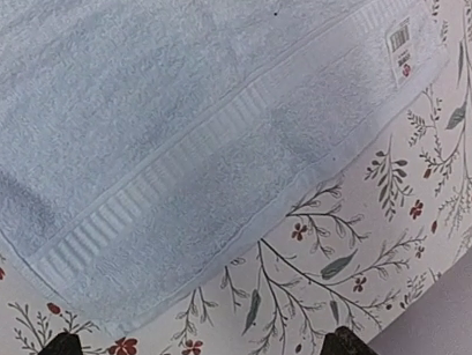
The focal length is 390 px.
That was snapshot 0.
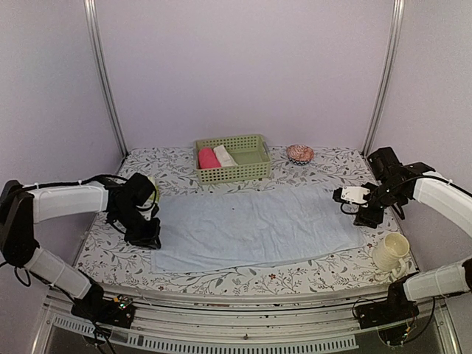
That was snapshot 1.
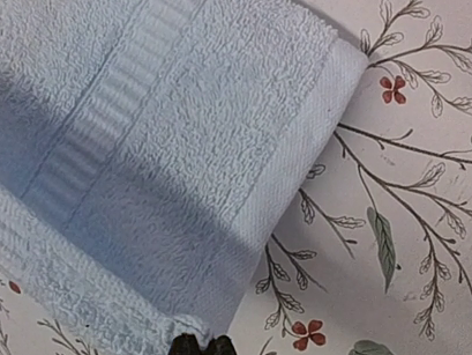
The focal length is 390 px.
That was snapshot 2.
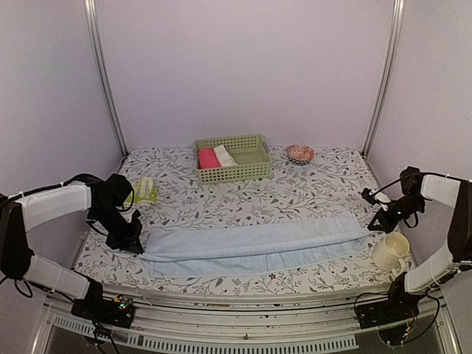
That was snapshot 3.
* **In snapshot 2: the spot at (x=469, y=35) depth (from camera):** 5.6 inches
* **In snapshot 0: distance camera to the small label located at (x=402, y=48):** 10.4 inches
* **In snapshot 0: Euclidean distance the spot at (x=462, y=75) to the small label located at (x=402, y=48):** 3.6 inches
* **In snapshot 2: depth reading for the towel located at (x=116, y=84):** 5.6 inches
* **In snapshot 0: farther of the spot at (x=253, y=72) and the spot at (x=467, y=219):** The spot at (x=467, y=219)
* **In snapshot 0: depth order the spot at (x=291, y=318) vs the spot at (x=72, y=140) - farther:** The spot at (x=291, y=318)
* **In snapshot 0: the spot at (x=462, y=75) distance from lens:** 12.1 inches
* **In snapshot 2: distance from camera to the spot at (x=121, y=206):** 5.6 inches
